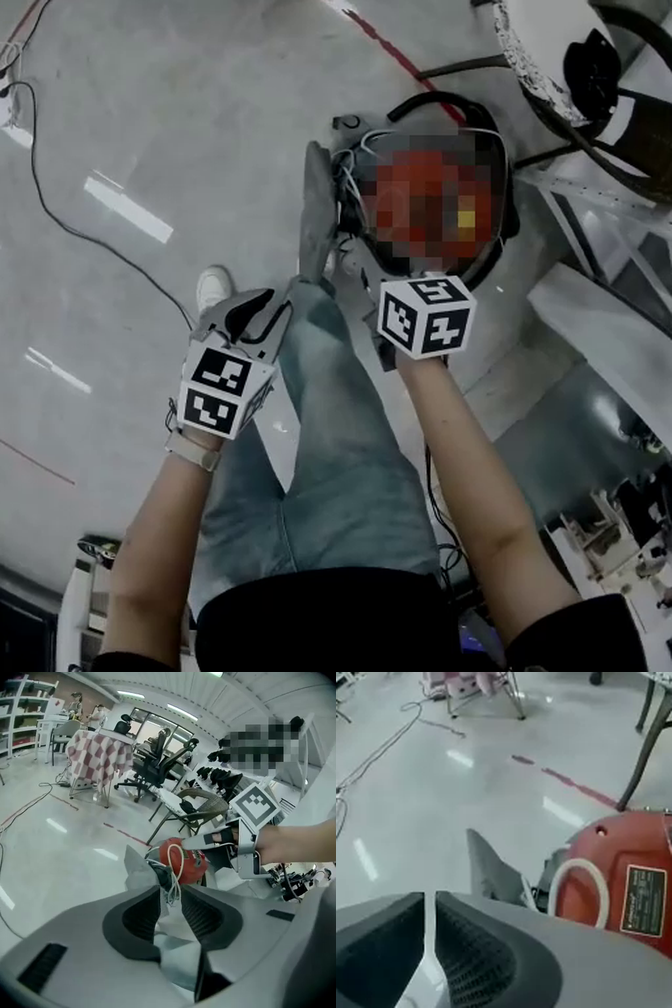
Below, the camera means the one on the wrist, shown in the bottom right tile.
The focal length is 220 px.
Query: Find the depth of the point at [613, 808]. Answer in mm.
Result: Roughly 697 millimetres.
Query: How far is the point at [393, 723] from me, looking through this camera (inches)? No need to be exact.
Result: Roughly 49 inches.
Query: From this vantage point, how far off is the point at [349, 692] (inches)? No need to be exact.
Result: Roughly 78 inches.
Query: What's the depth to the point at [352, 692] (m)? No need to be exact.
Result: Roughly 1.94 metres.
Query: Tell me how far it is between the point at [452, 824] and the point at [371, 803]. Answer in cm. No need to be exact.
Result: Roughly 48 centimetres.
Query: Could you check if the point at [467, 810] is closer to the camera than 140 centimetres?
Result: Yep.
